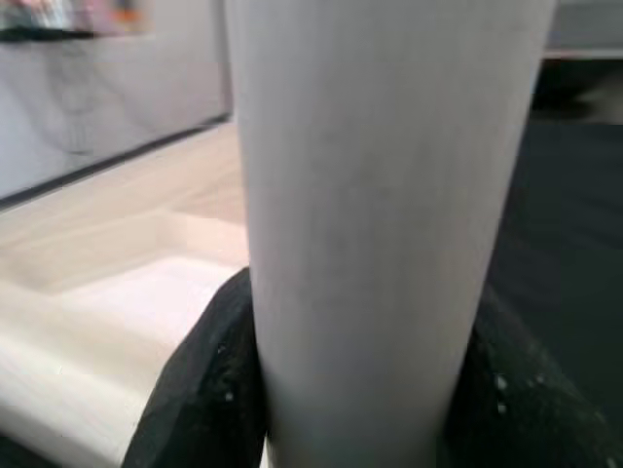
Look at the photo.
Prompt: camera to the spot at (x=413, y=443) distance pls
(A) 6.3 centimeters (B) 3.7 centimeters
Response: A

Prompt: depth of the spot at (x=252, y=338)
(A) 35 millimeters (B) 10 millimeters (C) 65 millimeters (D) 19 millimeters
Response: C

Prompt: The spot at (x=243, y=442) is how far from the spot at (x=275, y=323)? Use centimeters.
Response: 2.0 centimeters

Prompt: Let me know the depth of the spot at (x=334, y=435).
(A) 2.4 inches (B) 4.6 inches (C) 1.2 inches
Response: A

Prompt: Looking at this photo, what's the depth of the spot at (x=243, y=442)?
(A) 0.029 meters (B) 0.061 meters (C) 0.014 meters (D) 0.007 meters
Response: B

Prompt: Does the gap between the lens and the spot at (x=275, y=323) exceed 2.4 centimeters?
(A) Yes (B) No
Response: A

